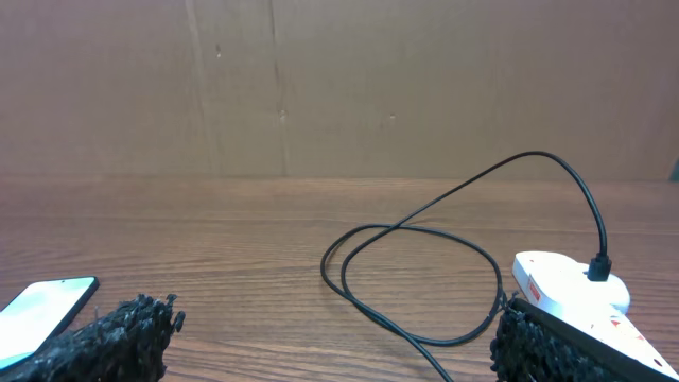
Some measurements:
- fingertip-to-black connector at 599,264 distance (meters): 0.31
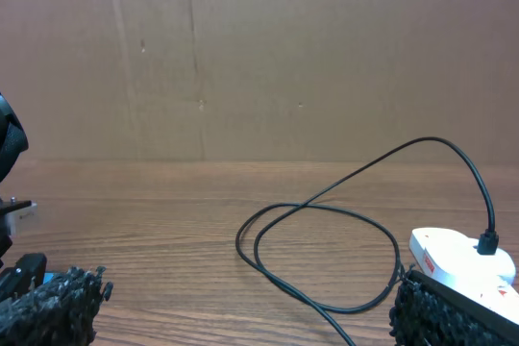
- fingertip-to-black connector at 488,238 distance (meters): 0.31
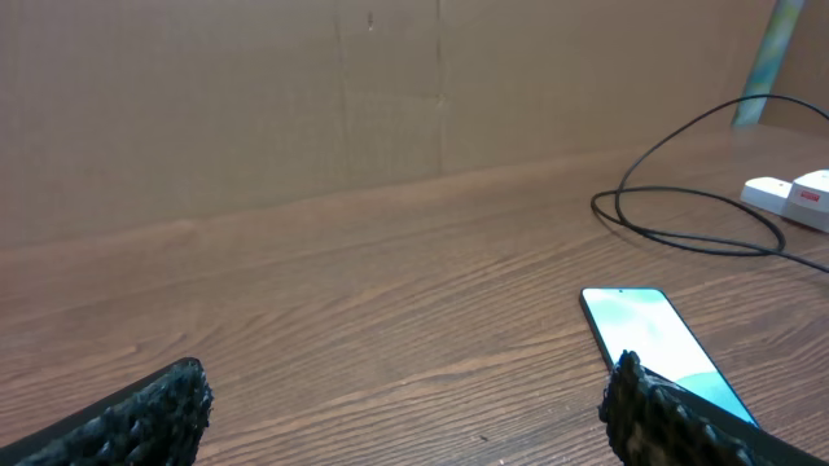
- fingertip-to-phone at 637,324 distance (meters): 0.32
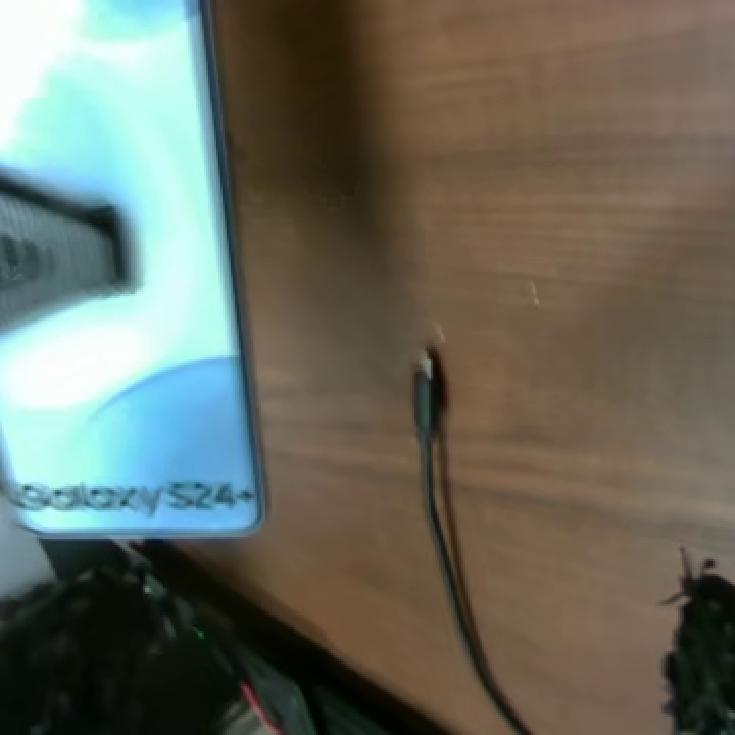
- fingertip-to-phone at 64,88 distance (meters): 0.13
